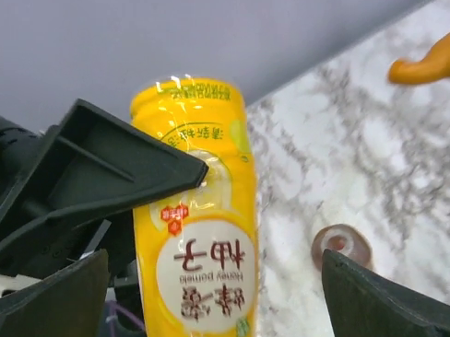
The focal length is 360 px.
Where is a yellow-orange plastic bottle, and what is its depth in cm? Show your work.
Location: (195, 236)
Edge pixels: (137, 255), (256, 252)
Apparent size = √((256 − 137)² + (255 − 252)²) = 119 px
Actual size ≈ 6.2 cm
Depth = focal length × actual size / apparent size = 360 × 6.2 / 119 = 18.8 cm
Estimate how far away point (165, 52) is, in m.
0.575
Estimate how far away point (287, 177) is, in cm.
61.7
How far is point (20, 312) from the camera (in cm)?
8.8
